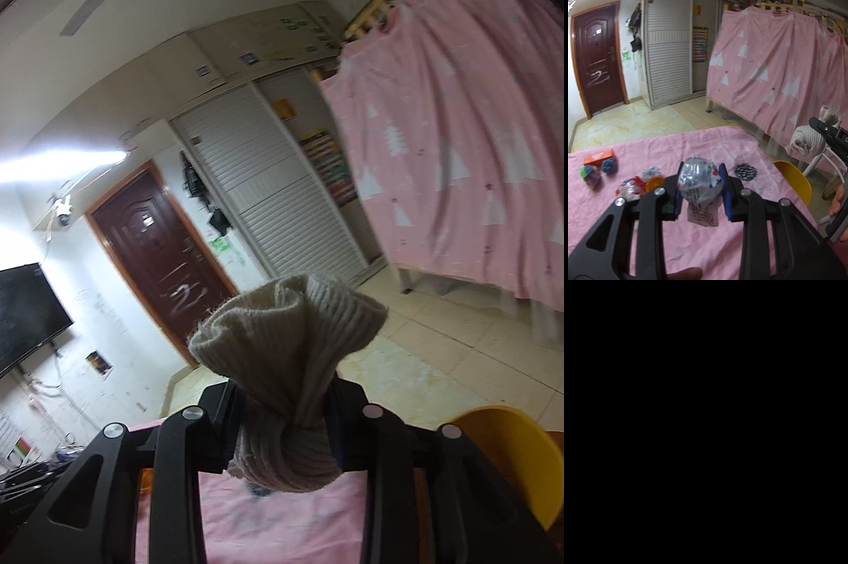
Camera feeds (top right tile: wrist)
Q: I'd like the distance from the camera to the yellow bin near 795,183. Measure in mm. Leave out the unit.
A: 427
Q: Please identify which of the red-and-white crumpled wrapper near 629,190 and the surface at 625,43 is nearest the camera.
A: red-and-white crumpled wrapper near 629,190
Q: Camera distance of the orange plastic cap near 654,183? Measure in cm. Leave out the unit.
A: 22.3
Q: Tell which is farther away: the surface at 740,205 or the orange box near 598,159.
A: orange box near 598,159
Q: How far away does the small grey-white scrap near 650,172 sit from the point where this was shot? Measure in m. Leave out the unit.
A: 0.232
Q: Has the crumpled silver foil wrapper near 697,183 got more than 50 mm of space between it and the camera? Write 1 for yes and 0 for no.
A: 1
